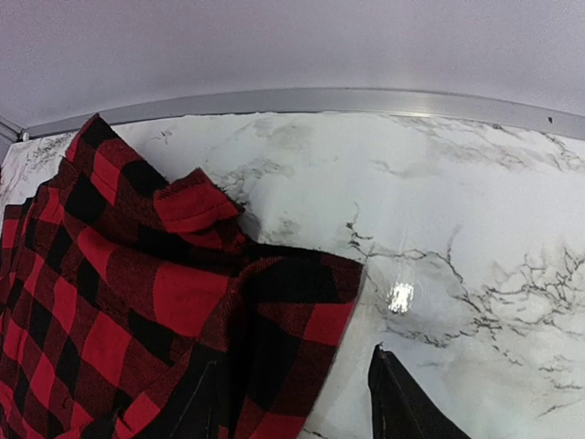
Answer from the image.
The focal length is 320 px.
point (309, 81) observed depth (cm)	21.1
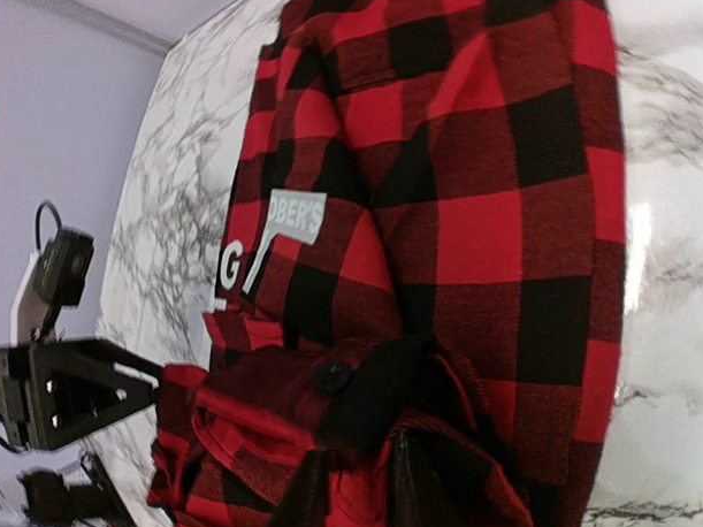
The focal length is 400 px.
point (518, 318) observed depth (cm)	14.4
